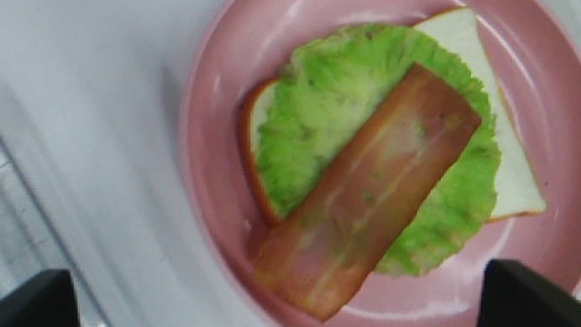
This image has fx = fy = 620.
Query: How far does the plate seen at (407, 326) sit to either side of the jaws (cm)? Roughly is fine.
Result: Laterally, the plate seen at (407, 326) lies away from the gripper tips by 6 cm right.
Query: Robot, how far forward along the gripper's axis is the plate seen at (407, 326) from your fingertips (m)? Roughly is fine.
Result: Projected onto the approach axis, the distance from the fingertips to the plate seen at (407, 326) comes to 0.14 m.
